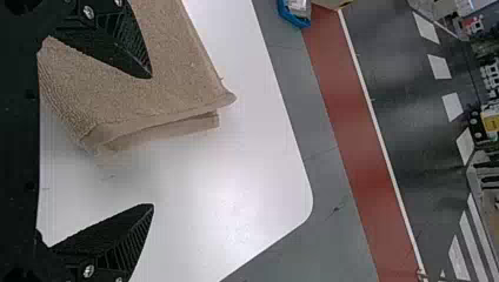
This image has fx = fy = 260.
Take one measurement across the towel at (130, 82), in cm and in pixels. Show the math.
Actual span ≈ 16.9 cm
Opposite edges: (58, 115), (205, 50)
Span in pixels = √((205 − 58)² + (115 − 50)²) = 161 px
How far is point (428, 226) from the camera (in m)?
2.966
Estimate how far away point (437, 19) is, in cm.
628.3
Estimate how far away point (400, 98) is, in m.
3.409
